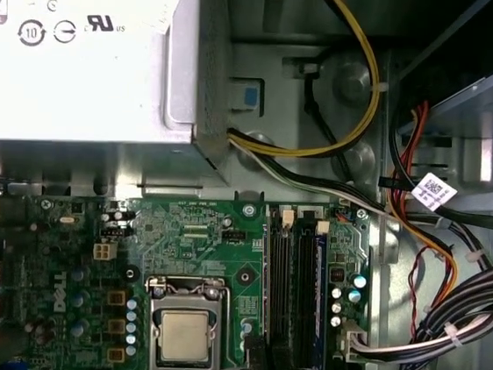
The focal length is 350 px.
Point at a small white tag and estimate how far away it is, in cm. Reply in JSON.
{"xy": [432, 192], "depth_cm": 14.7}
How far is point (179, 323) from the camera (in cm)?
21.9
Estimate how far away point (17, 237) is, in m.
0.213
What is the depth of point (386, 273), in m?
0.231
